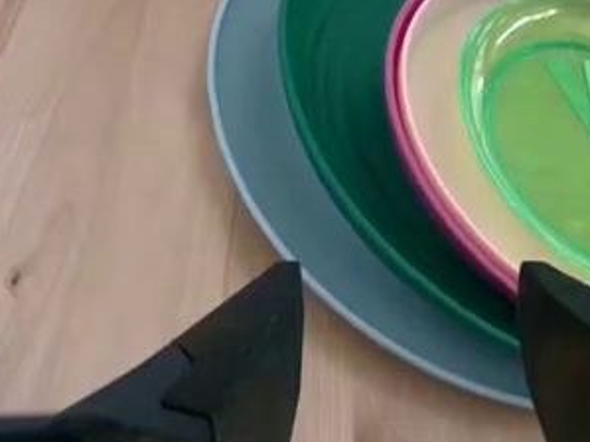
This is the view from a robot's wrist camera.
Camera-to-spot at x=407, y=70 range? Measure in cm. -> 23.6 cm
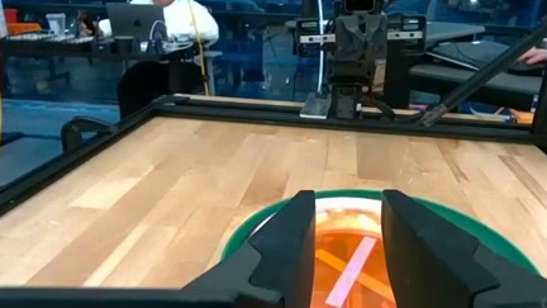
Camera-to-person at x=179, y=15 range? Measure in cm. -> 239.1 cm
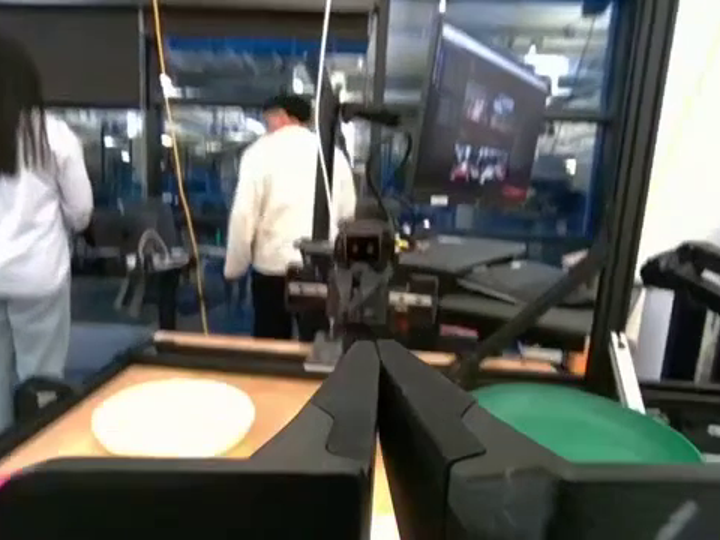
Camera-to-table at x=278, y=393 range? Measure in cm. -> 70.0 cm
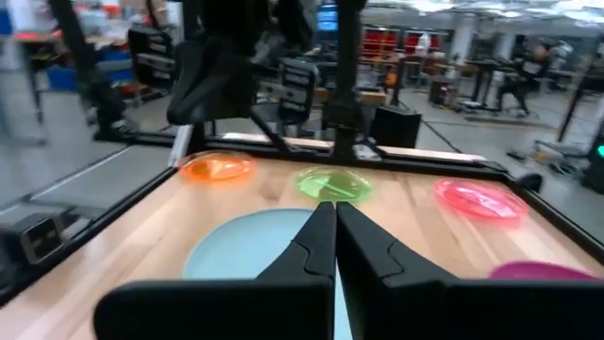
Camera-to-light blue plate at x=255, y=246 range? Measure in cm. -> 40.3 cm
